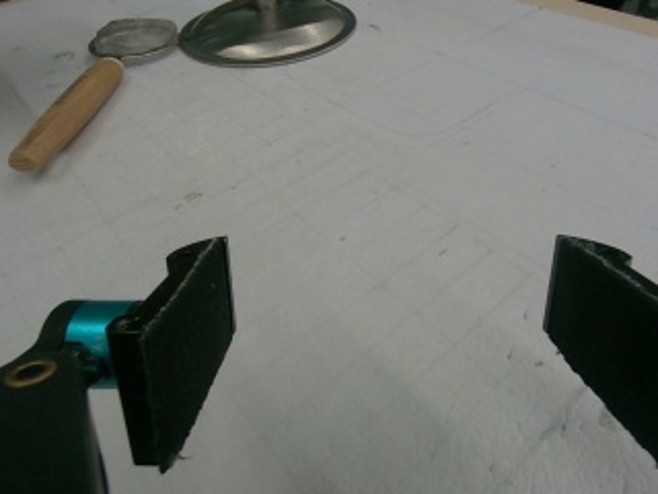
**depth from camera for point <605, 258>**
0.084 meters.

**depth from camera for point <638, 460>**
0.130 meters.

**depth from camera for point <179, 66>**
0.341 meters.

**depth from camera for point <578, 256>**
0.089 meters.

